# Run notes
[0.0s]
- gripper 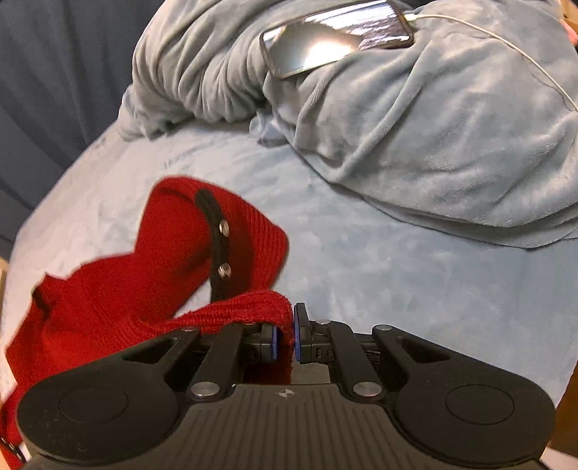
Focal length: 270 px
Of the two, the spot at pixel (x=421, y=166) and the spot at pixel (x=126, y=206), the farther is the spot at pixel (x=126, y=206).
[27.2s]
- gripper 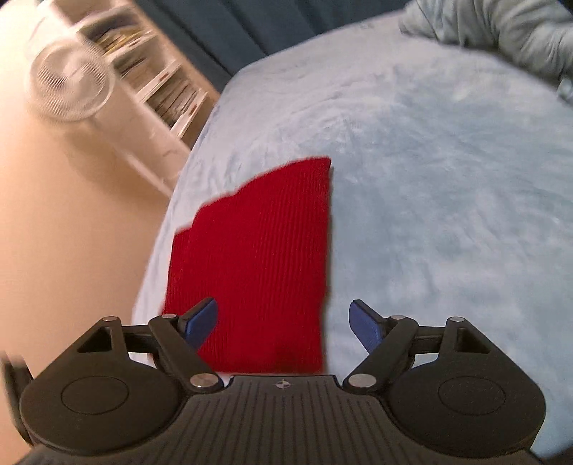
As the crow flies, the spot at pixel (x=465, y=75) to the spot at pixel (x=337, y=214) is 18in.
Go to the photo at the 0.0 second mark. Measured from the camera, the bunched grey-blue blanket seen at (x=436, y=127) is 8in away.
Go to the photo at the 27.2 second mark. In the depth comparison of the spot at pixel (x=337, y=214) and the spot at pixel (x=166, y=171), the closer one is the spot at pixel (x=337, y=214).
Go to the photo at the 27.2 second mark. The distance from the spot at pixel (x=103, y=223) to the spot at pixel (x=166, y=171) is 15in.
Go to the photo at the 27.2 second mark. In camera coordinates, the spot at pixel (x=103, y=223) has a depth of 34in.
